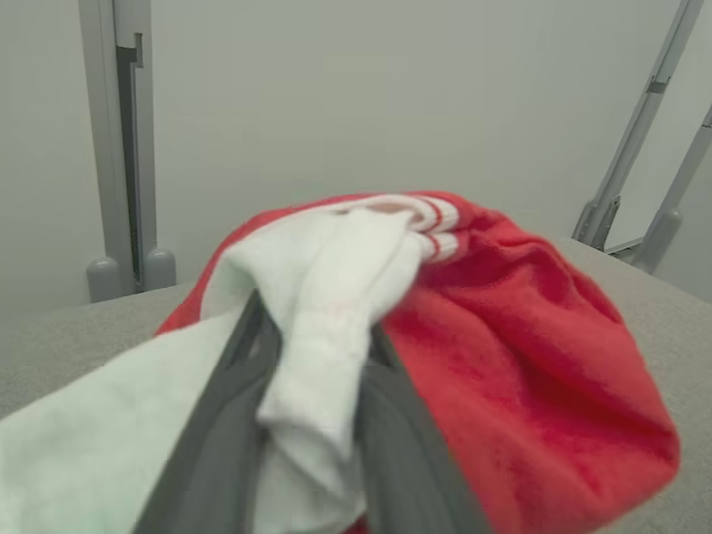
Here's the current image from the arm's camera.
(1) Check whether the distance from the camera to the surface at x=428, y=214 exceeds 17cm. Answer in JSON.
Solution: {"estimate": false}
(2) If I'm looking through this camera, how far away is the surface at x=357, y=20 in cm? Answer in JSON.
Solution: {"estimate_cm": 60.1}
(3) Which of the surface at x=114, y=336 and the surface at x=104, y=228 is at the greater distance from the camera? Answer in JSON.
Solution: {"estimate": "surface at x=104, y=228"}
(4) I'm checking: the surface at x=685, y=384 further than 48cm from the camera? Answer in JSON.
Solution: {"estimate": false}
(5) Checking: how far is the surface at x=96, y=188 from my camera right now in cm? Answer in JSON.
Solution: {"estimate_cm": 52.0}
